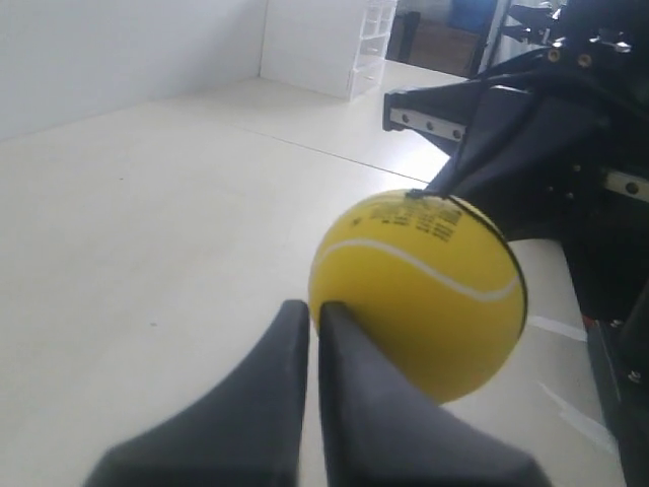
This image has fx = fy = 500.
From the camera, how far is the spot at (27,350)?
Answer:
34 centimeters.
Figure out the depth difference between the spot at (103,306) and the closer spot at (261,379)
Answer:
31 centimeters.
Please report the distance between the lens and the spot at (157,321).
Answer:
39 centimeters.
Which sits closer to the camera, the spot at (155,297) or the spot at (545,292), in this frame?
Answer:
The spot at (155,297).
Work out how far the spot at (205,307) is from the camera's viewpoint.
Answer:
41 centimeters.
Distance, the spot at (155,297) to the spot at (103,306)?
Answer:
4 centimeters.
